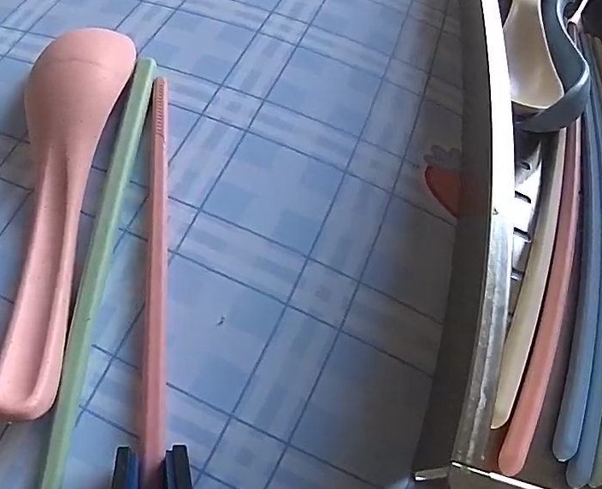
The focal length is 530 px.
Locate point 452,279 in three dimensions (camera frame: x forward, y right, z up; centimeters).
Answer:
(15.6, 4.7, -0.9)

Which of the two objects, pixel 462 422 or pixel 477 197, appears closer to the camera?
pixel 462 422

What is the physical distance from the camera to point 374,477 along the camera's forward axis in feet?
0.422

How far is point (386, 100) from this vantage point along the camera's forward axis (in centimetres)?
19.1

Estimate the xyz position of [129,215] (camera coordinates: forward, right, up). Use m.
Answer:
(0.151, -0.050, 0.009)

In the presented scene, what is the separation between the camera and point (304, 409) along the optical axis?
0.134m

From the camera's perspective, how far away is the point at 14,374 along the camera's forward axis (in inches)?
4.35

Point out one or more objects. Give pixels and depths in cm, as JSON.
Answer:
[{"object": "green chopstick", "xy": [101, 237], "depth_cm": 13.9}, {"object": "pink spoon", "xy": [59, 169], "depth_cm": 14.3}, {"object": "pink chopstick", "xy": [154, 271], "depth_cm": 14.1}]

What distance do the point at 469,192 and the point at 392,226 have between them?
0.088ft

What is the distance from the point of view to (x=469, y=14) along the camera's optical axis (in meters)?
0.203

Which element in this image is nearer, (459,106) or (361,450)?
(361,450)

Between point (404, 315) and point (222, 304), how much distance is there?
0.053 meters

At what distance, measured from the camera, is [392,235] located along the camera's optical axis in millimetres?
163

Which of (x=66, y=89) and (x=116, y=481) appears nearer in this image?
(x=116, y=481)

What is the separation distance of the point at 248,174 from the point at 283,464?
87mm

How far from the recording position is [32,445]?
4.53 inches

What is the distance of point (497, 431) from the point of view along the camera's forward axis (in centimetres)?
13.8

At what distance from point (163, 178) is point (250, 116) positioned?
0.040 m
